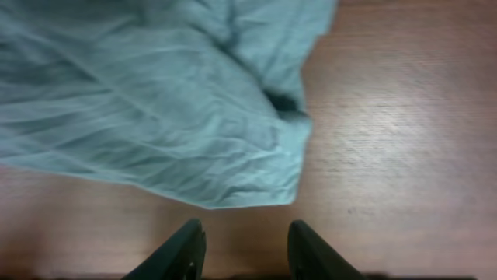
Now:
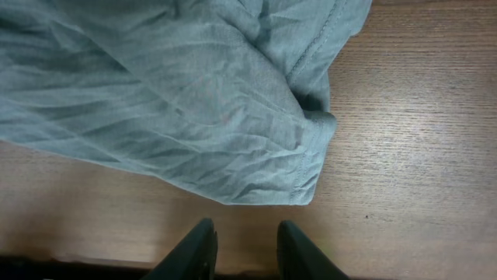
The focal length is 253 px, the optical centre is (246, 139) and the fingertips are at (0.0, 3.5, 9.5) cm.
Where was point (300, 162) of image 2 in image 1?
[279, 162]
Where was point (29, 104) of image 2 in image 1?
out of view
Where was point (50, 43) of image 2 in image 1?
[15, 55]
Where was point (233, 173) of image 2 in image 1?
[214, 177]
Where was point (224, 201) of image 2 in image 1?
[206, 206]
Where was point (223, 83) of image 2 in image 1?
[196, 88]
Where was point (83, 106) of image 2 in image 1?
[54, 118]
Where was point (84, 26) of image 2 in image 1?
[50, 37]
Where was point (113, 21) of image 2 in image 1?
[81, 31]
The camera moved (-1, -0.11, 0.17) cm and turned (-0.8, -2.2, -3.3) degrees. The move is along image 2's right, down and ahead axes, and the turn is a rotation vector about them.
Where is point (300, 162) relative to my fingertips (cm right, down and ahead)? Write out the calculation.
In image 1: (279, 162)
Lens distortion: small
Without the rotation = (279, 162) rotated by (0.8, 2.2, 3.3) degrees = (288, 161)
Disparity in x = 288 - 300 = -12 px
Pixels from centre = 288 - 246 = 42 px
Depth = (focal length * move right - pixels from centre * move ahead) / disparity = (253 * (-1) - 42 * 0.17) / (-12) = (-253 - 7.14) / (-12) = -260.14 / (-12) = 21.7 cm
Right of the camera = (x - centre x) * depth / focal length = (300 - 246) * 21.7 / 253 = 4.6 cm
Down from the camera = (y - centre y) * depth / focal length = (162 - 139) * 21.7 / 253 = 2.0 cm
Offset = (right, down, depth) - fingertips = (4.6, 2.0, 21.7) - (0.0, 3.5, 9.5) = (4.6, -1.5, 12.2) cm
If I closed now, would that point be between the fingertips? no
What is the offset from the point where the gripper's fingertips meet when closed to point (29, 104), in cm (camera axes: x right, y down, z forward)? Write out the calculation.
In image 1: out of view, so can't triangulate
Estimated depth: about 19.5 cm
Right of the camera: about -16.9 cm
Down from the camera: about -2.7 cm
Offset = (right, down, depth) - fingertips = (-16.9, -2.7, 19.5) - (0.0, 3.5, 9.5) = (-16.9, -6.2, 10.0) cm
If I closed now, would that point be between the fingertips? no
